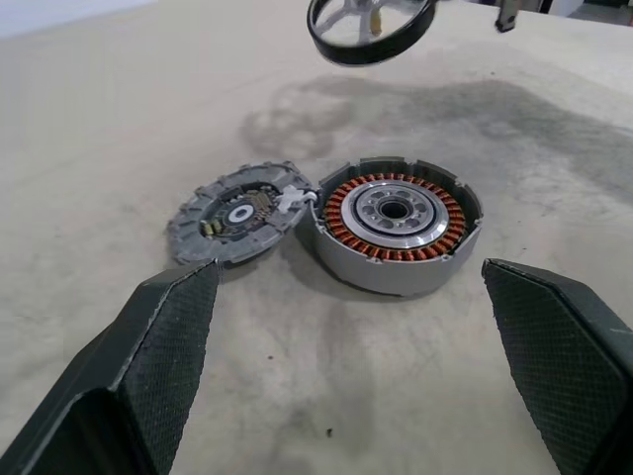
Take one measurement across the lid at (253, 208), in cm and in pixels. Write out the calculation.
Real size ~ 8.9 cm
Edges: (170, 250), (308, 181)
Size in the image = sqrt((308 - 170)**2 + (250 - 181)**2) = 154 px
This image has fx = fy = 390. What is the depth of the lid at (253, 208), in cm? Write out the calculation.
Depth = focal length * real size / size in the image = 390 * 8.9 / 154 = 22.5 cm
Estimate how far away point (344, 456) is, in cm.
14.5
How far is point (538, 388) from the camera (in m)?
0.078
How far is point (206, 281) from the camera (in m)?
0.093
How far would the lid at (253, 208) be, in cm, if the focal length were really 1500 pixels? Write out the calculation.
Depth = focal length * real size / size in the image = 1500 * 8.9 / 154 = 86.7 cm
